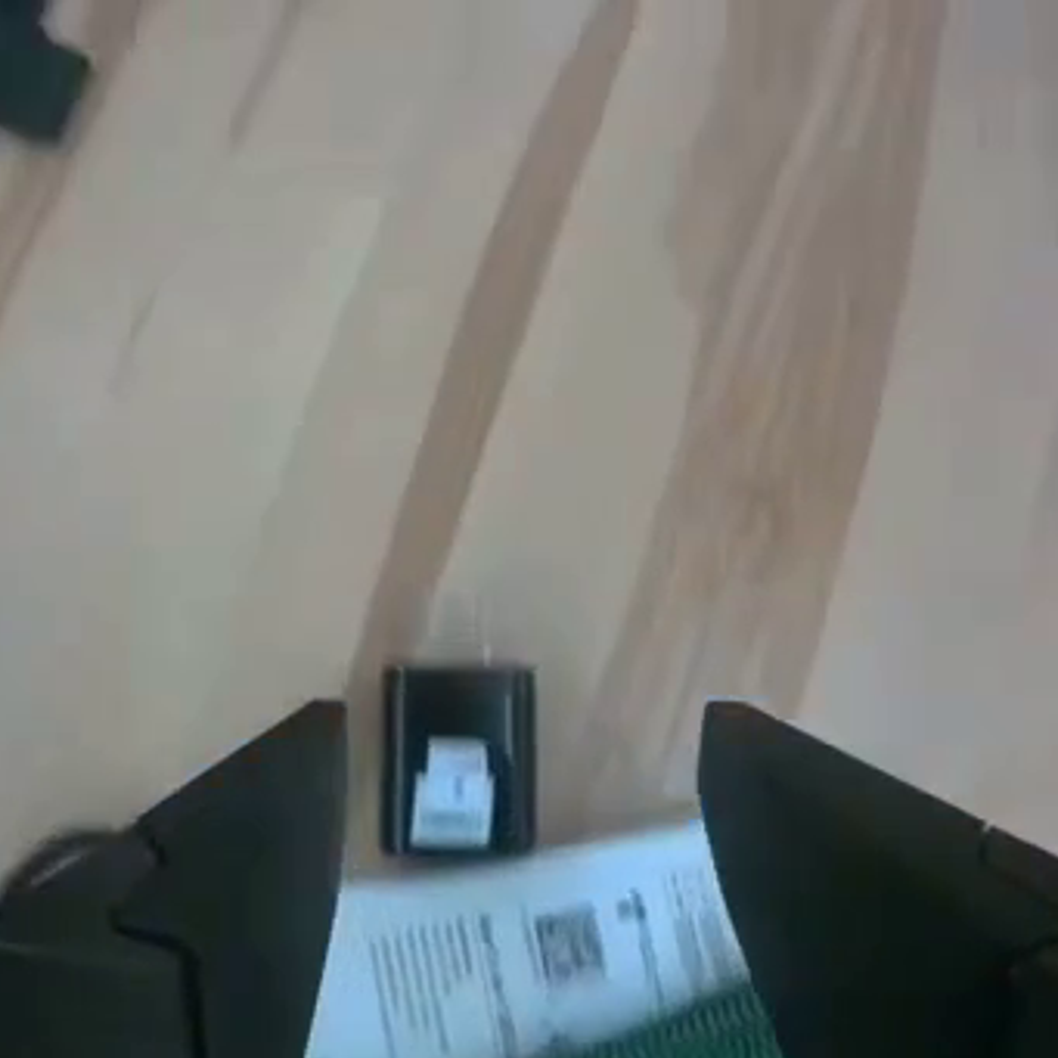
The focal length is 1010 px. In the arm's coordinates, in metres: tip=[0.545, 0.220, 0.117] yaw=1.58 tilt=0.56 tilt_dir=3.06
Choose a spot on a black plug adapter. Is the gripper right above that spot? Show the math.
Black plug adapter: at (454, 764)
Going straight down, the gripper lands at: (462, 751)
Error right in the image ≈ -0.001 m
Error up in the image ≈ -0.003 m
Image right, in the arm's axes = (cos(yaw), sin(yaw)) = (cos(1.58), sin(1.58)) = (-0.009, 1.000)
Image up, in the arm's axes = (-sin(yaw), cos(yaw)) = (-1.000, -0.009)
Move = error right * image right + error up * image up = -0.001 * (-0.009, 1.000) + (-0.003) * (-1.000, -0.009) = (0.003, -0.001) m
Target = tip + move = (0.545, 0.220) + (0.003, -0.001) = (0.548, 0.219) m
Length of the move = sqrt(0.003^2 + (-0.001)^2) = 0.003 m
Lined up (within 0.02 m)? 0.003 < 0.02, so yes
